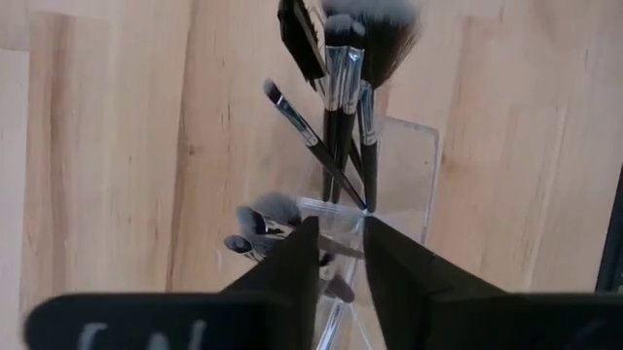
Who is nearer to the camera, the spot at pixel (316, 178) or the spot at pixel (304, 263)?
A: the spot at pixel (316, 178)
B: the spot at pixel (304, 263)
B
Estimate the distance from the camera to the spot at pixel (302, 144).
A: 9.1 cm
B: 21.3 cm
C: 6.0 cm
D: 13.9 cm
B
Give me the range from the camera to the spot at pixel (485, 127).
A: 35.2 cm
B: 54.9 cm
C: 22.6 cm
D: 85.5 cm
C
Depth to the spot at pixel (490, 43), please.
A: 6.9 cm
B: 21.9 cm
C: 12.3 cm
B
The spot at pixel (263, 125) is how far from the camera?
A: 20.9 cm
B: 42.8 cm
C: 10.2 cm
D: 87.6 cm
A
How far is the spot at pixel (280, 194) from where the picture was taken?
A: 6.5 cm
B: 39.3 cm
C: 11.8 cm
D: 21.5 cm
D
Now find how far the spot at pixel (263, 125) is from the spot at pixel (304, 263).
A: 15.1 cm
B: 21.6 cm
A
